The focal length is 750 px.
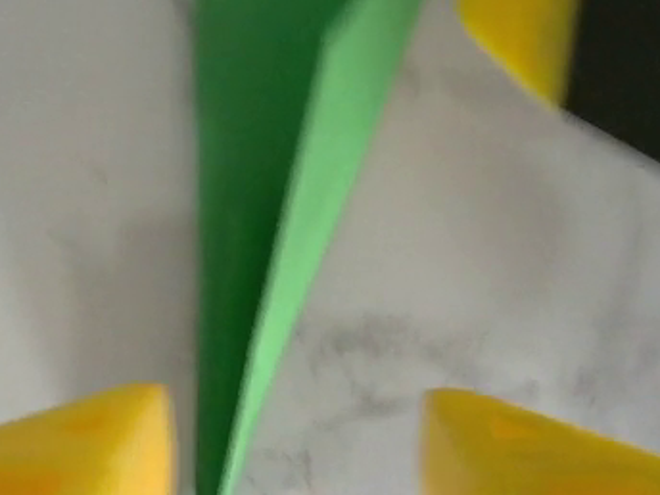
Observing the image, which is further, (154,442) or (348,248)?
(348,248)

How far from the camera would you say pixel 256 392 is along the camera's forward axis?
0.196 meters

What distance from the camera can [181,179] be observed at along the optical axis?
0.191 metres

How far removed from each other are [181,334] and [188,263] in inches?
0.72

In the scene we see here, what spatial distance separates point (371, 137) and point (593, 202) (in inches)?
3.88

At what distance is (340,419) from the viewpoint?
0.221 metres

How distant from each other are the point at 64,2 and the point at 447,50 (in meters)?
0.117

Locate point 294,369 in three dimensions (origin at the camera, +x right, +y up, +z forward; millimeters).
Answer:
(-10, -34, 212)

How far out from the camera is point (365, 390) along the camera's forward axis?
0.225m

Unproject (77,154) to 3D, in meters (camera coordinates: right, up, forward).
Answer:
(-0.061, 0.022, 0.177)

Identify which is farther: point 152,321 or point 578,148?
point 578,148

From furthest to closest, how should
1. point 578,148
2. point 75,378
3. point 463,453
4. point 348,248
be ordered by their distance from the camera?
point 578,148, point 348,248, point 75,378, point 463,453

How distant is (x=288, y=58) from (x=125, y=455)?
149 millimetres

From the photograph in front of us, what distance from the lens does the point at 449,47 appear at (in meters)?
0.234

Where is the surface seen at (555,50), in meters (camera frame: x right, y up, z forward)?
(0.039, 0.034, 0.130)

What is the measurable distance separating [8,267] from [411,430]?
12.8 centimetres

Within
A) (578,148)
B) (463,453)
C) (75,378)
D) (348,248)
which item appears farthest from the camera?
(578,148)

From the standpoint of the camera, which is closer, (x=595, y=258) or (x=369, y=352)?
(x=369, y=352)

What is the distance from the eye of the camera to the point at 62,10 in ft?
0.567

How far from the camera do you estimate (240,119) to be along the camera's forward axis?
0.197m

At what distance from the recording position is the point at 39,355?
0.176 m

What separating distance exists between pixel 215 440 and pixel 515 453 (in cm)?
13.4

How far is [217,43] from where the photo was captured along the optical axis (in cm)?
19.3
